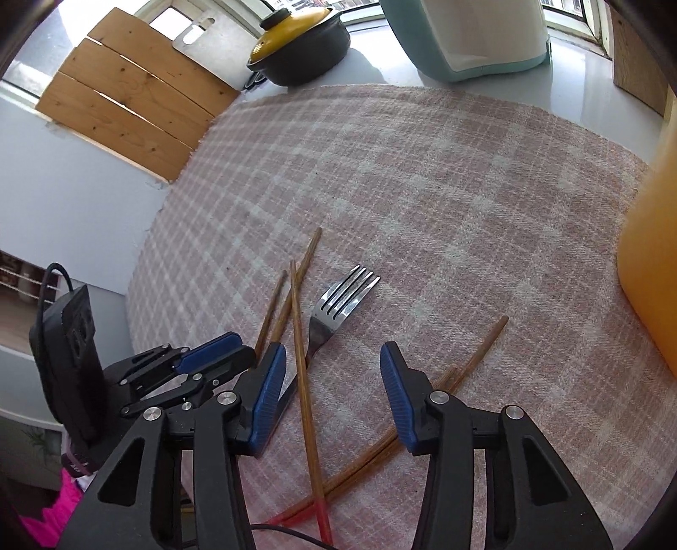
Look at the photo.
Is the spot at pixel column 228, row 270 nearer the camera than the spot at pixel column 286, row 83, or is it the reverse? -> the spot at pixel column 228, row 270
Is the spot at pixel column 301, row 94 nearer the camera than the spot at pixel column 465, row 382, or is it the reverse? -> the spot at pixel column 465, row 382
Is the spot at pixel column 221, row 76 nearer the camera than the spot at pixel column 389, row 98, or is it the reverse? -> the spot at pixel column 389, row 98
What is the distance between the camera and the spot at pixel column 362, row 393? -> 14.7 cm
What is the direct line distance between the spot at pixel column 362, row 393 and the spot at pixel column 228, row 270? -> 18.4 cm
